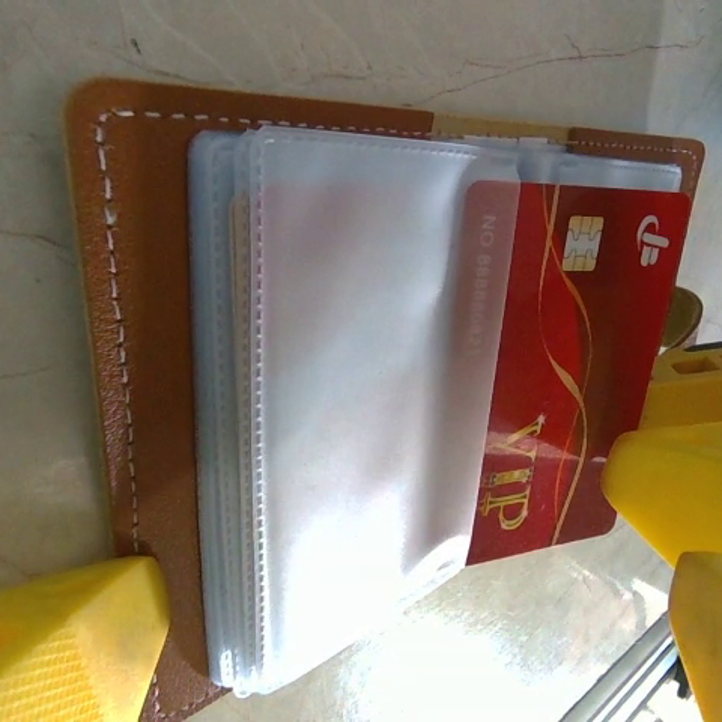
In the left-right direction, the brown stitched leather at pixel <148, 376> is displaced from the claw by 36 mm left.
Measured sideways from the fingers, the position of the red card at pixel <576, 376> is 35 mm right.
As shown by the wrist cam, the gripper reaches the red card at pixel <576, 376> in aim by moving up.
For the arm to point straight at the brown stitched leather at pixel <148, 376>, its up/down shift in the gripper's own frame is 36 mm up.
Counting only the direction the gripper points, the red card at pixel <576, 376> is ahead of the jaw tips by 44 mm.
